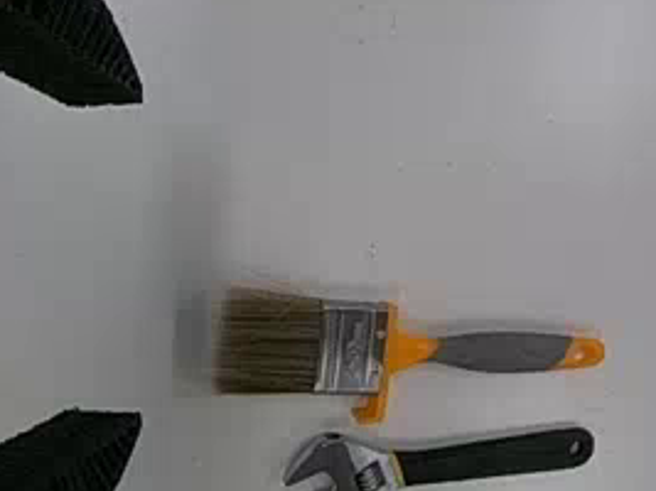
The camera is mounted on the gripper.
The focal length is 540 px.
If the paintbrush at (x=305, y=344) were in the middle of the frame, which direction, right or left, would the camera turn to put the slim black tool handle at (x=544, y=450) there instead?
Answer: Right.
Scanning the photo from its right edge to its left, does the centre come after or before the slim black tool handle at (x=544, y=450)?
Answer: After.
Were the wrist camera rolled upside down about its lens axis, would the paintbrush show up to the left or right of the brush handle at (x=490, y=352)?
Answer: Right.
